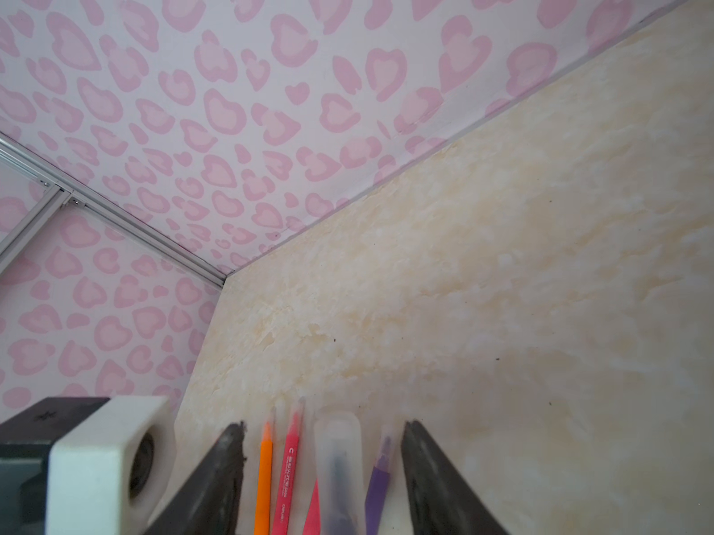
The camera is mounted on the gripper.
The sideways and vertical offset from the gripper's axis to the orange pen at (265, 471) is 6 centimeters to the left and 28 centimeters down.
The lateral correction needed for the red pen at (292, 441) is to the left.
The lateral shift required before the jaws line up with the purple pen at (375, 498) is 5 centimeters to the right.
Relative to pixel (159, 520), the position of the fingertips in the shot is higher.
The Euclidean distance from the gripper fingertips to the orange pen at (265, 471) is 33 centimeters.
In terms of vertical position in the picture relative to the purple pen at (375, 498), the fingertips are further up.
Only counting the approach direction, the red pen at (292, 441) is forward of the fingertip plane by 17 centimeters.
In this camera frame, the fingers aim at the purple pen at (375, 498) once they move down.
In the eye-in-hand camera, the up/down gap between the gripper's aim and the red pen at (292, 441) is 25 centimeters down.
